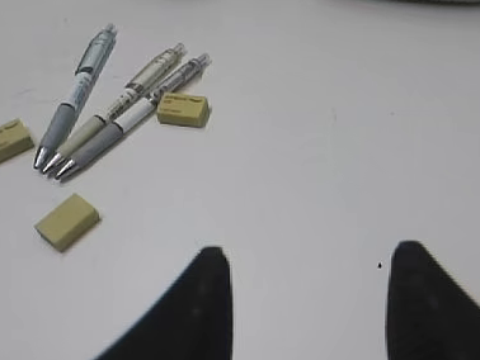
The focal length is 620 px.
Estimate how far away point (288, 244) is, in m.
0.376
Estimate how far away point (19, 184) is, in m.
0.403
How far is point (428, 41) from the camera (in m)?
0.487
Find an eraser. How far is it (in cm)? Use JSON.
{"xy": [64, 226], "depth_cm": 37.2}
